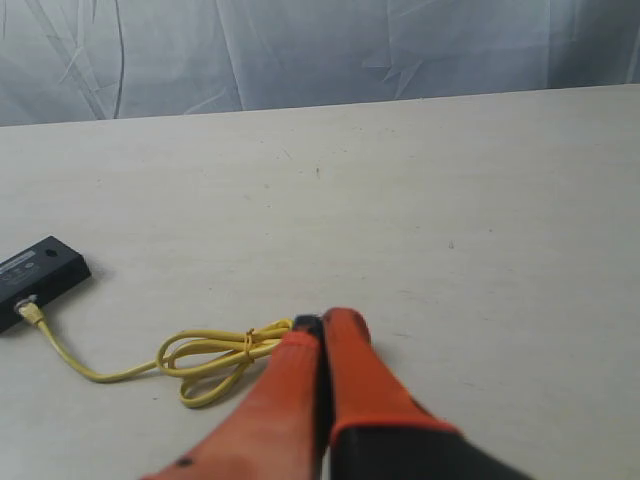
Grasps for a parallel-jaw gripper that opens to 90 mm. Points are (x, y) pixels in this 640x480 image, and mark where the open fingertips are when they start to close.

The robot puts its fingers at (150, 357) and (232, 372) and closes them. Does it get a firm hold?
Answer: No

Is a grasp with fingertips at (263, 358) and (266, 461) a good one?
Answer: No

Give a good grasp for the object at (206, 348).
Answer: [[212, 409], [239, 328]]

